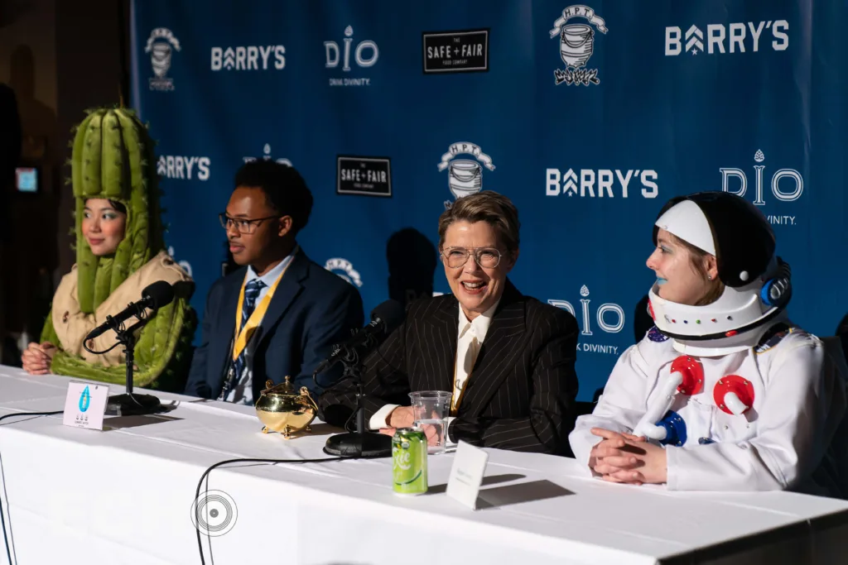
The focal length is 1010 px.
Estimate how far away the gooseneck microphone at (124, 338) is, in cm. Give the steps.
Edge pixels: (151, 283), (145, 415)
Physical span across the view ≈ 37.1 cm
Apparent span = √((151 − 145)² + (415 − 283)²) = 132 px
Depth = focal length × physical span / apparent span = 1010 × 37.1 / 132 = 283.9 cm
